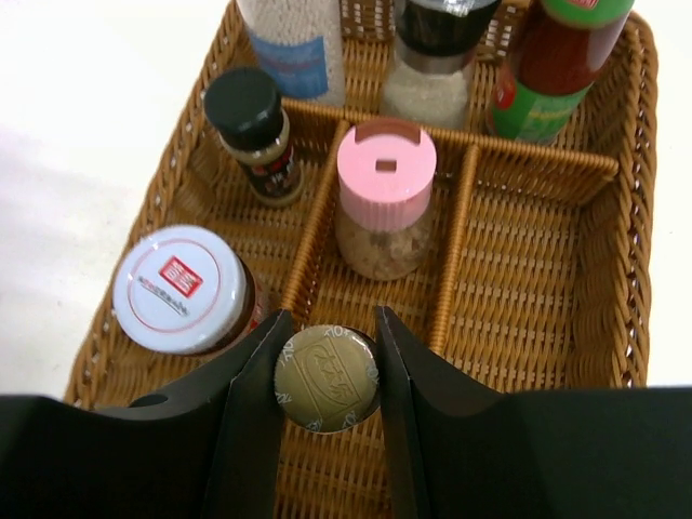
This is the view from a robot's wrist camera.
**How wide does the hand have to open to take the black-capped spice bottle at (249,118)? (Unit: cm) A rough figure will do. Format: JSON**
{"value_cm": 4}

**how far apart the black-capped spice bottle at (249,118) and the woven tray at (530,294)
(Unit: cm) A rough figure will do. Format: JSON**
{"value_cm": 21}

**which one closer to camera, the woven tray or the black-capped spice bottle at (249,118)? Format: JSON**
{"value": "black-capped spice bottle"}

